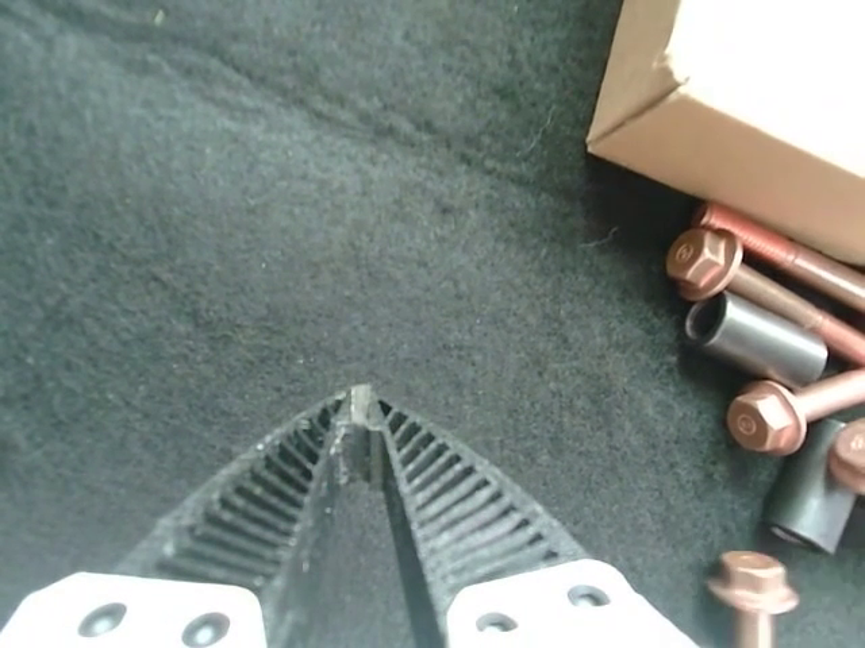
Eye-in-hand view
distance camera to the sleeve: 15 cm
the bolts z distance from camera: 14 cm
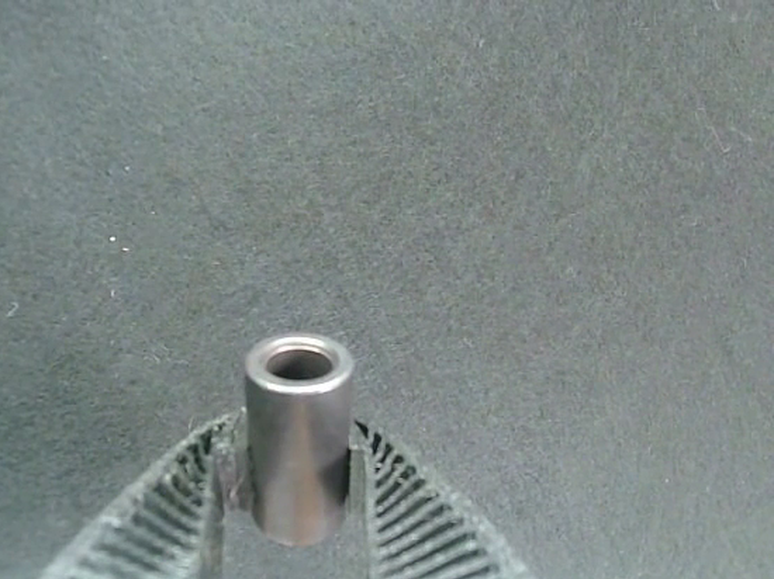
distance camera to the held sleeve: 11 cm
